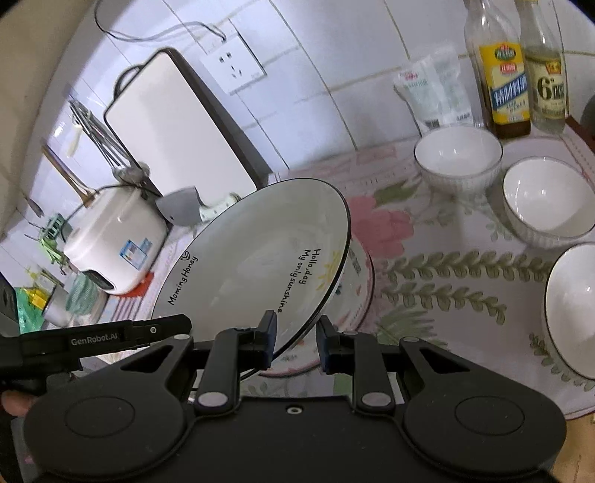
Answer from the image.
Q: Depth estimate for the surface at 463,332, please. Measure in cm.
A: ~22.4 centimetres.
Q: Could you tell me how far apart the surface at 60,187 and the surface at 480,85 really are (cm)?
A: ~129.3 centimetres.
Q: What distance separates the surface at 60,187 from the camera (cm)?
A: ~76.6 centimetres.
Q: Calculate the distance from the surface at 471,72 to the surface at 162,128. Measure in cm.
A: ~59.4 centimetres.
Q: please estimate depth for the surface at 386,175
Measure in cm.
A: ~41.0 centimetres.
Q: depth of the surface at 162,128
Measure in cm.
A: ~49.0 centimetres.
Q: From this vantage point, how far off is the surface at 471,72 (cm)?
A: ~30.0 centimetres.
